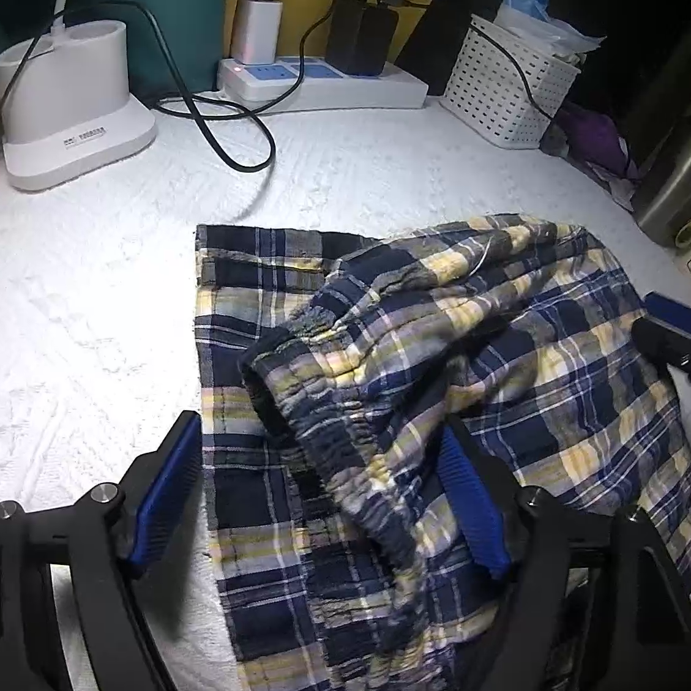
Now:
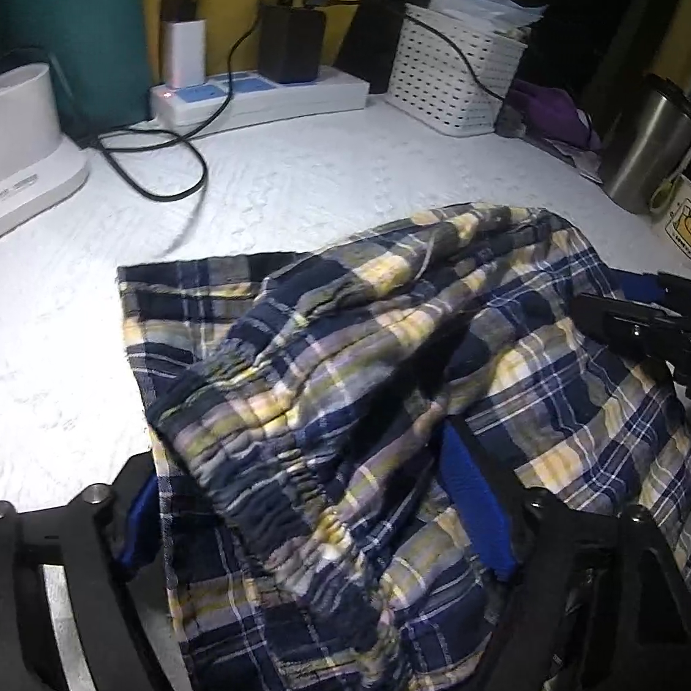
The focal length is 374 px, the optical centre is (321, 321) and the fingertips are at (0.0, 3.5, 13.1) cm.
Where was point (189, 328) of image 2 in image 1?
[261, 296]
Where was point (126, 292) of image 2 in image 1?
[205, 260]
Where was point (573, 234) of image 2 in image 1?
[607, 253]
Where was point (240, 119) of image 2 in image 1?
[306, 102]
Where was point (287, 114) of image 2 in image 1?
[351, 104]
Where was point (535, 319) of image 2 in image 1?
[571, 326]
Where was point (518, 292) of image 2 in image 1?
[557, 300]
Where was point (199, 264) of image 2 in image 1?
[276, 233]
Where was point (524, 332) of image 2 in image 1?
[562, 334]
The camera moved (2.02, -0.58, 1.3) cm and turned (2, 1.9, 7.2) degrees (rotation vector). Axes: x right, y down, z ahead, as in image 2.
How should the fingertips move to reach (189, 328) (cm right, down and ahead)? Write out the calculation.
In image 1: (261, 296)
Lens distortion: too large to triangulate
Estimated depth: about 13.2 cm
Right of the camera: about -4.9 cm
Down from the camera: about 0.3 cm
Offset = (right, down, depth) - fingertips = (-4.9, 0.3, 13.2) - (0.0, 3.5, 13.1) = (-4.9, -3.2, 0.1) cm
Would the fingertips close on that exact spot? no
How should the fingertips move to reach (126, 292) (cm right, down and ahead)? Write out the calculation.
In image 1: (205, 260)
Lens distortion: too large to triangulate
Estimated depth: about 12.7 cm
Right of the camera: about -7.3 cm
Down from the camera: about -1.1 cm
Offset = (right, down, depth) - fingertips = (-7.3, -1.1, 12.7) - (0.0, 3.5, 13.1) = (-7.3, -4.6, -0.4) cm
Would the fingertips close on that exact spot? no
